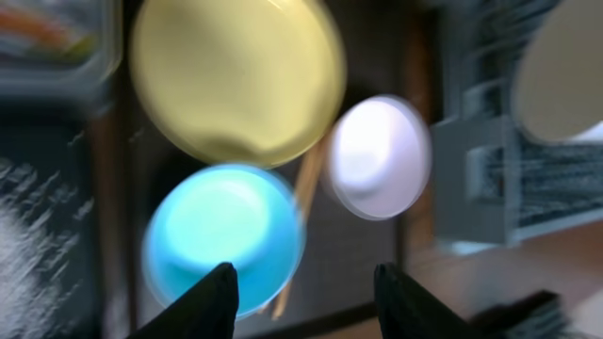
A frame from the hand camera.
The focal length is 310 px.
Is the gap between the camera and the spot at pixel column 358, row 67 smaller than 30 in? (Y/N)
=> Y
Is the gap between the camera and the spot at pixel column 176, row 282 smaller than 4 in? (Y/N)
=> N
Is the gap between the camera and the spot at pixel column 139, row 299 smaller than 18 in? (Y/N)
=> Y
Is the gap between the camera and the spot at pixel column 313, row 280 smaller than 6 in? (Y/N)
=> N
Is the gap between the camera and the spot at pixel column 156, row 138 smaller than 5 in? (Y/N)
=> N
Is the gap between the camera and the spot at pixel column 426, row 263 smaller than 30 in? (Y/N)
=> Y
